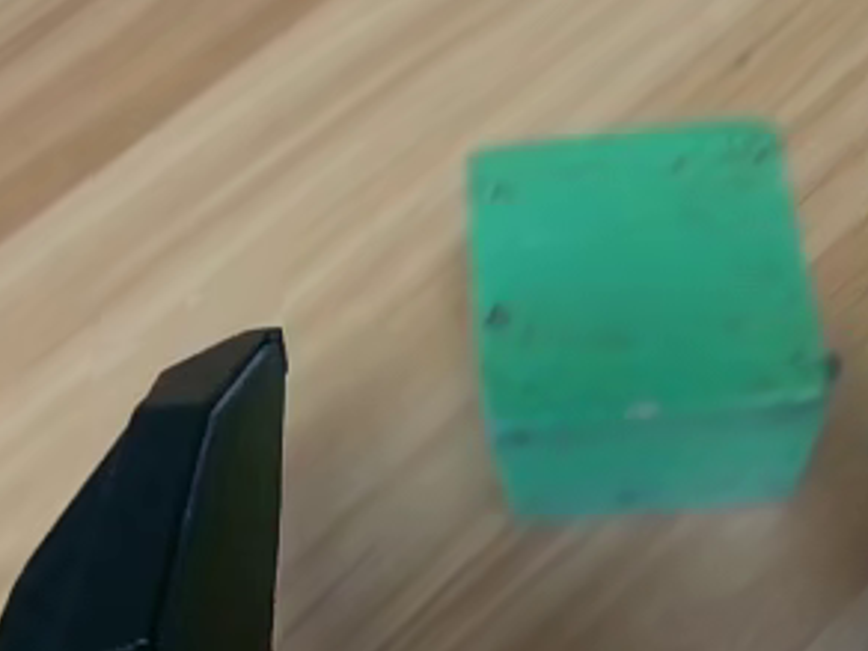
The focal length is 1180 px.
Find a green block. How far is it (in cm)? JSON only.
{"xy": [655, 361], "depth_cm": 14.1}
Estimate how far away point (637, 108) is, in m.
0.202
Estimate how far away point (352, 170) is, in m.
0.202
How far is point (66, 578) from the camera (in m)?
0.086
